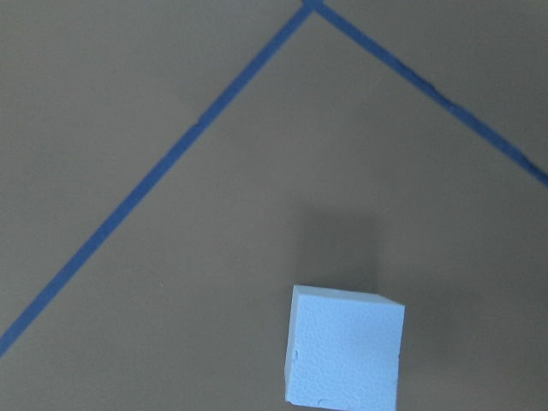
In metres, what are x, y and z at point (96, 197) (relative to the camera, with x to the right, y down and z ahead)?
(-0.135, -0.007, 0.301)

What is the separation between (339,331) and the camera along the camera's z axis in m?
0.225

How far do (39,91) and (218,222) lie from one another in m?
0.176

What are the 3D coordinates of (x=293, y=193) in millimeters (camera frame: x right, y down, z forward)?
(15, -10, 303)

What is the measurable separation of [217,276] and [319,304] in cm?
9.6

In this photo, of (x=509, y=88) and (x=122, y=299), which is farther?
(x=509, y=88)

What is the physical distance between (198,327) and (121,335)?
0.056 m

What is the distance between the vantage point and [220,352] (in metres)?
0.288

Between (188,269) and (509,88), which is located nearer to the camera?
(188,269)

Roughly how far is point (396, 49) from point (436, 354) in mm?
238

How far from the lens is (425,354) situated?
0.947 ft

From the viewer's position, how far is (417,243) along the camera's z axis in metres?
0.299

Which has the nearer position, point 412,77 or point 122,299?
point 122,299

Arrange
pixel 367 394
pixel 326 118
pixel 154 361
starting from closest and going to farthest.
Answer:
1. pixel 367 394
2. pixel 154 361
3. pixel 326 118

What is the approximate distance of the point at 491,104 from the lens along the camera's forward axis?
0.314 meters

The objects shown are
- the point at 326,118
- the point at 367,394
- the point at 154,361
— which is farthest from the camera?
the point at 326,118

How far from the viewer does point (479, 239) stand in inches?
11.82

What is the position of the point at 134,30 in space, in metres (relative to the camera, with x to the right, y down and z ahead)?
(-0.113, -0.143, 0.320)

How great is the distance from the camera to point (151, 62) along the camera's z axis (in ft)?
1.039

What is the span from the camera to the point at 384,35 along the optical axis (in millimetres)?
322

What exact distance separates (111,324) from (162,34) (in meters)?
0.228

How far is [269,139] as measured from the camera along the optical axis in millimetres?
309

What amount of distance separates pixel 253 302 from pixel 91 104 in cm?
19.9
